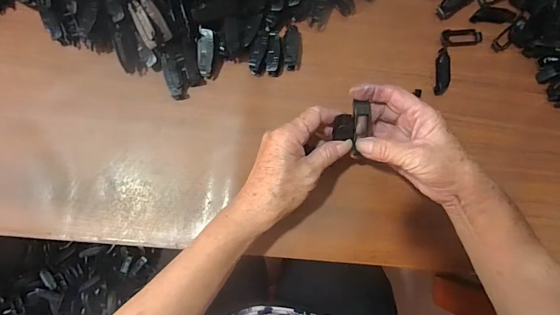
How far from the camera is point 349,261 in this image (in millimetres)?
387

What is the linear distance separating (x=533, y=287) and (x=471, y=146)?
0.182 metres

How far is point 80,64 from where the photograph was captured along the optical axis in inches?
15.68

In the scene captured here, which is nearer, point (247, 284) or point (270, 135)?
point (270, 135)

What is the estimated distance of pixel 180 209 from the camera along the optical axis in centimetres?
37.9

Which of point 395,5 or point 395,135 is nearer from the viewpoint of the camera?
point 395,135

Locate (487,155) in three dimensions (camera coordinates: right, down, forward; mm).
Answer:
(257, -1, 424)

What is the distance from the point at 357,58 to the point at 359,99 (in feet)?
0.428

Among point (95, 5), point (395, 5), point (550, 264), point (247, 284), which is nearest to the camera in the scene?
point (550, 264)

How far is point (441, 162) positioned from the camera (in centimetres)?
29.1

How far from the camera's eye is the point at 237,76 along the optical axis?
1.347ft

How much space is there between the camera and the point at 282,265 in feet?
1.908

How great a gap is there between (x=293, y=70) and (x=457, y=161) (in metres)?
0.213

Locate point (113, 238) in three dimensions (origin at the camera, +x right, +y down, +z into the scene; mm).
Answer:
(-176, 86, 366)

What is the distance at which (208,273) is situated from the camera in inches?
11.34

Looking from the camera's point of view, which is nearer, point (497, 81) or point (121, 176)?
point (121, 176)

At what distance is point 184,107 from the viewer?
397mm

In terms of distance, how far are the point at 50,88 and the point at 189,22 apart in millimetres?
172

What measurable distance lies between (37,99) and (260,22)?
25.9 cm

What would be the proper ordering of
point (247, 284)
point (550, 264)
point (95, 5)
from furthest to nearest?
point (247, 284)
point (95, 5)
point (550, 264)

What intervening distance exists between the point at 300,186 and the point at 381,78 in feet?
0.695

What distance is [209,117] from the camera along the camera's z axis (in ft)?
1.307

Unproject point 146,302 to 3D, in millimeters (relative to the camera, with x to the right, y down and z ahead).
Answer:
(-109, 119, 278)
